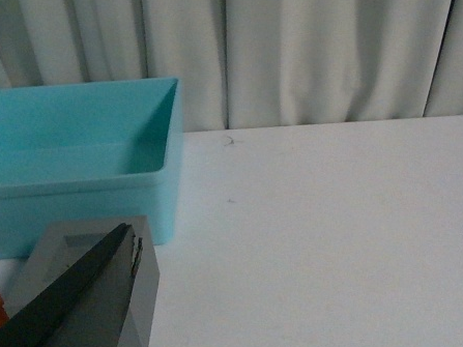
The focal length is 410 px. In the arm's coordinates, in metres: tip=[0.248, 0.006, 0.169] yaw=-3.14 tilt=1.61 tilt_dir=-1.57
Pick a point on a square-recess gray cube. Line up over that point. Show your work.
Square-recess gray cube: at (65, 240)
Going straight down, the gripper lands: below the image
Offset right in the image ≈ -0.175 m
Offset up in the image ≈ 0.192 m
Image right, in the arm's axes = (cos(yaw), sin(yaw)) = (cos(-3.14), sin(-3.14)) = (-1.000, -0.002)
Image up, in the arm's axes = (-sin(yaw), cos(yaw)) = (0.002, -1.000)
Move = offset right × image right + offset up × image up = -0.175 × (-1.000, -0.002) + 0.192 × (0.002, -1.000) = (0.175, -0.192) m
New position = tip + move = (0.248, 0.006) + (0.175, -0.192) = (0.423, -0.186) m
Distance to move = √(0.175² + (-0.192)²) = 0.260 m
Lined up to begin with (within 0.02 m)? 0.260 ≥ 0.02, so no
